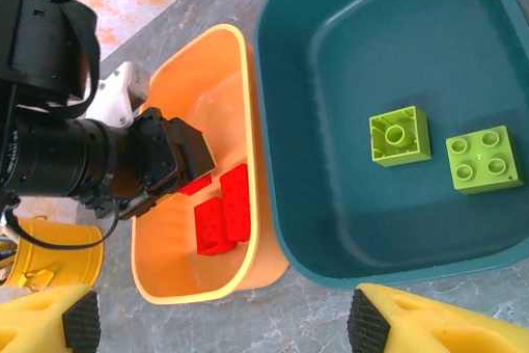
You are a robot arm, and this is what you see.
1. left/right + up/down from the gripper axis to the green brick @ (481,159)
right by 14.7 cm and down by 3.2 cm
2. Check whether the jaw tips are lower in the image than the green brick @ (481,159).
yes
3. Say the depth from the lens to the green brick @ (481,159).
22.8 cm
